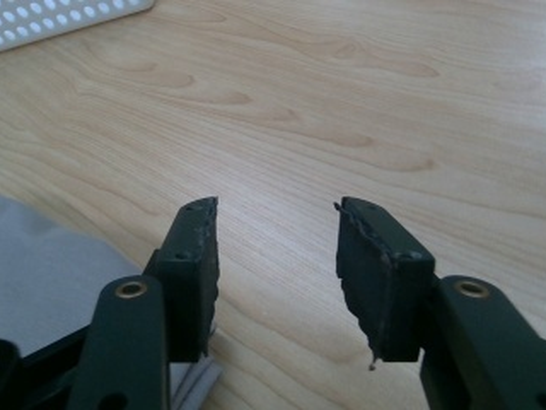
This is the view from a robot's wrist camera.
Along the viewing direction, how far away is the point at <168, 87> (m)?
That's 0.264 m.
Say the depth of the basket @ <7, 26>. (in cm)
That's 31.6 cm.
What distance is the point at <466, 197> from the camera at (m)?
Its depth is about 0.182 m.
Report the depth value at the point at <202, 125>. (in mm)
Somewhere near 239 mm.
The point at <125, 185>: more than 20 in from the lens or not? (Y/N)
N
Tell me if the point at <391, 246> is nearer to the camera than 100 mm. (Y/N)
Y
